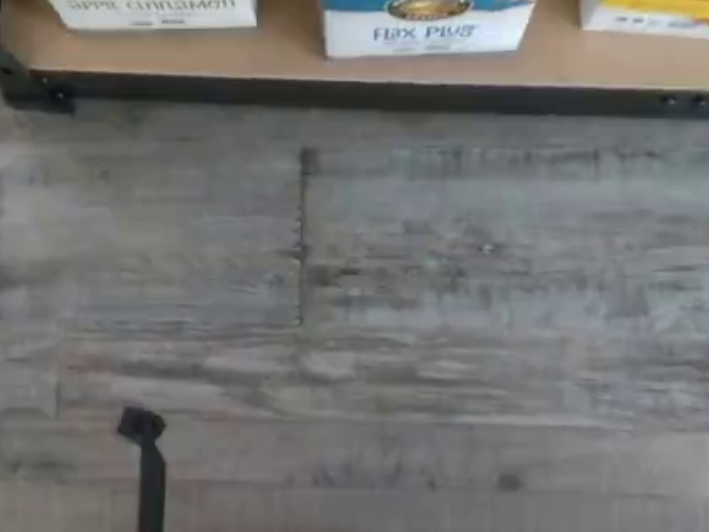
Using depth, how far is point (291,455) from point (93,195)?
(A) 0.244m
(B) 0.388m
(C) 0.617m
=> (A)
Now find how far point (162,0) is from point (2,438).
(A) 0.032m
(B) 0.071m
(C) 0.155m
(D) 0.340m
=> (D)
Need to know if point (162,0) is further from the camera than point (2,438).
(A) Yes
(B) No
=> (B)
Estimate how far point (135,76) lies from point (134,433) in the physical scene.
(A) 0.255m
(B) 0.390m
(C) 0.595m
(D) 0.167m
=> (A)
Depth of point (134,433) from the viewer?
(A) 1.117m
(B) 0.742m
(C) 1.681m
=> (B)
